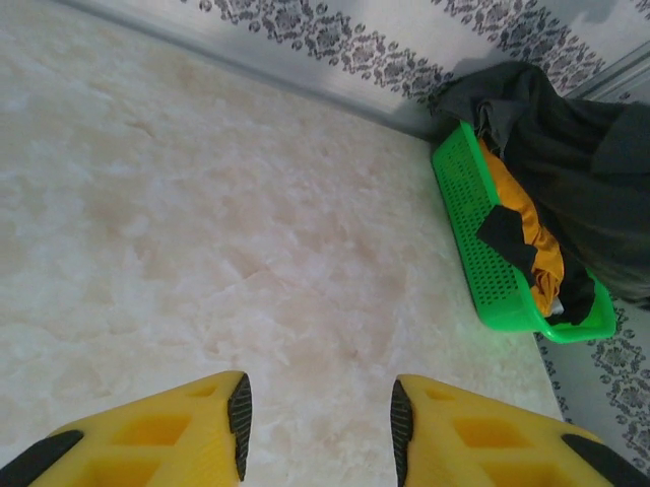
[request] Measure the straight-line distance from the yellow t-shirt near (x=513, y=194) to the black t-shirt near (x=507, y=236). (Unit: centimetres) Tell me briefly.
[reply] Looks like 10.7 centimetres.
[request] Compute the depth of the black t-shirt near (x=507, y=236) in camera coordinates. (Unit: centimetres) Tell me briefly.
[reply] About 48.1 centimetres from the camera.
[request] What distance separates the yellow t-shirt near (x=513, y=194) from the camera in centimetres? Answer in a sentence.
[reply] I'd estimate 55.6 centimetres.
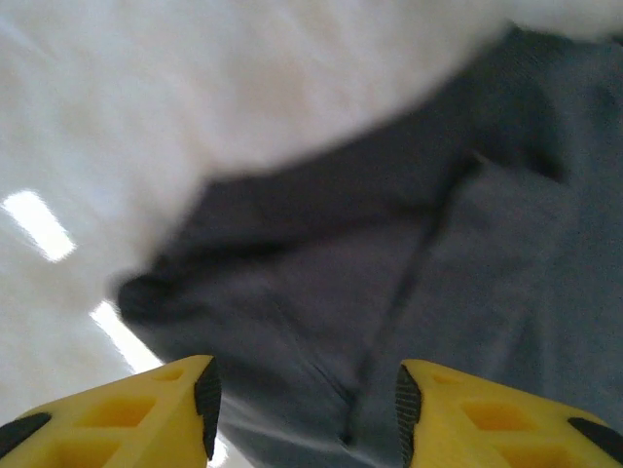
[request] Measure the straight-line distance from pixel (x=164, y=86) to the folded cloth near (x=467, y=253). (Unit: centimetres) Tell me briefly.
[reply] Looks like 16.4 centimetres.
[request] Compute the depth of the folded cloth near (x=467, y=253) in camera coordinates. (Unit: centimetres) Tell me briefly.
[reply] About 19.9 centimetres from the camera.
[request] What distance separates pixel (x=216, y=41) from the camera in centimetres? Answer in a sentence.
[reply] I'd estimate 15.3 centimetres.
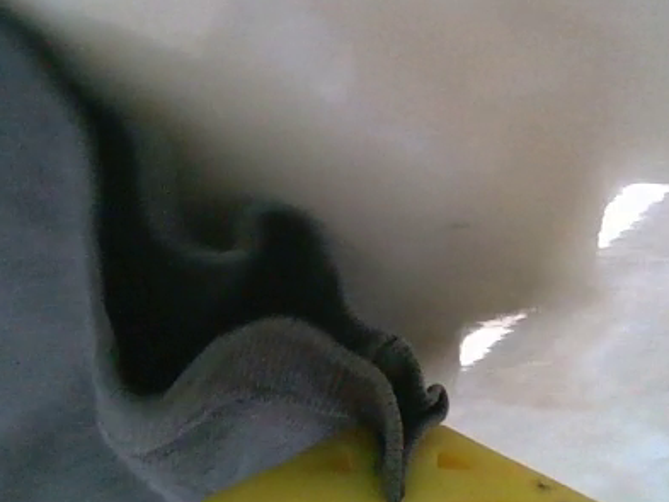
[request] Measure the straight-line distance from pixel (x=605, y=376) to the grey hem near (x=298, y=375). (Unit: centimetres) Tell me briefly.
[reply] Looks like 4.5 centimetres.
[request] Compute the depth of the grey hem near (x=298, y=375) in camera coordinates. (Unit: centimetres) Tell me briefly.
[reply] About 9.2 centimetres from the camera.
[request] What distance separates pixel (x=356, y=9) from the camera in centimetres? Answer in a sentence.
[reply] I'd estimate 7.5 centimetres.
